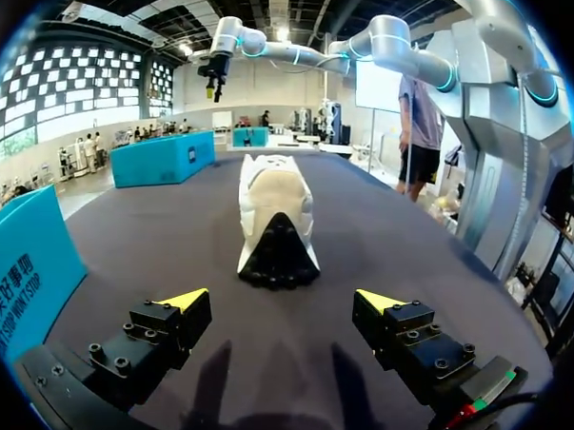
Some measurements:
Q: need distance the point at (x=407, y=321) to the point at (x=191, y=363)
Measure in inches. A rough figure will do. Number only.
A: 6
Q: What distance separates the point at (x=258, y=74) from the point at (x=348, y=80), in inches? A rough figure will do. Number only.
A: 110
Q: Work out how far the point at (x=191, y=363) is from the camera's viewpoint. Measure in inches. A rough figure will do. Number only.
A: 5
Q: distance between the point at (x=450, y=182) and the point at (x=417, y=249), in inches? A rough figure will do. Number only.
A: 120
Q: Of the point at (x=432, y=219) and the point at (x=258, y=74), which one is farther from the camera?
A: point at (x=258, y=74)
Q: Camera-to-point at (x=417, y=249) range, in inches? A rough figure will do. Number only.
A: 11
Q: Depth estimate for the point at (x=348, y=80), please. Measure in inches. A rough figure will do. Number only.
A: 179
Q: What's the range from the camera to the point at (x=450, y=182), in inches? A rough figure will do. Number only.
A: 89
